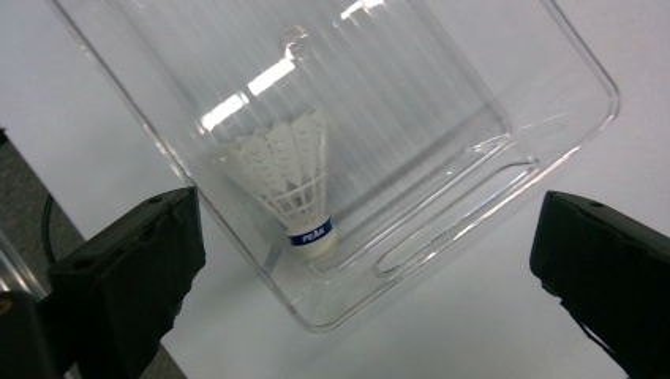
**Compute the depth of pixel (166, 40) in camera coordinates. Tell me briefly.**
Around 205mm.

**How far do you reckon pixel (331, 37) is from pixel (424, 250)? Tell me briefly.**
They're about 141mm apart.

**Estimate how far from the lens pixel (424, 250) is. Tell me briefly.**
210mm or so.

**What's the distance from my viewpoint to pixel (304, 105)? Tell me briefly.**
I'd say 207mm.

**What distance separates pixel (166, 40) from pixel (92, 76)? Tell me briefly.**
That's roughly 50mm.

